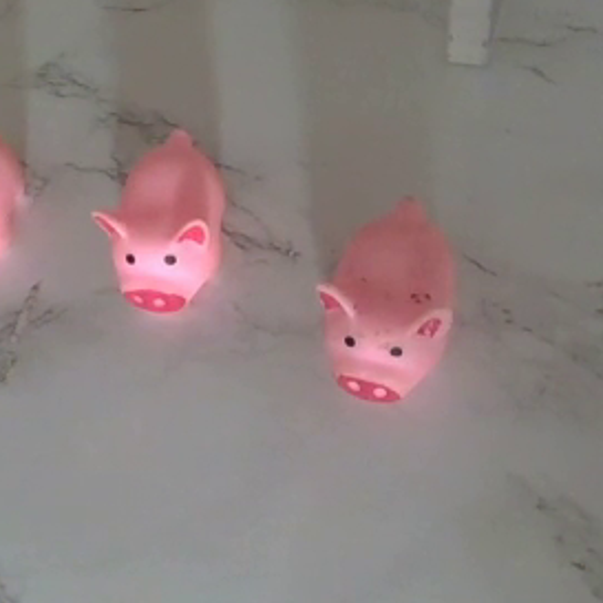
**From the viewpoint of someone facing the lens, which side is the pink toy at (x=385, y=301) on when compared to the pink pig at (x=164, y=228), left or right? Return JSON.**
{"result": "left"}

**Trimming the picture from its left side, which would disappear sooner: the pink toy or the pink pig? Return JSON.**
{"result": "the pink pig"}

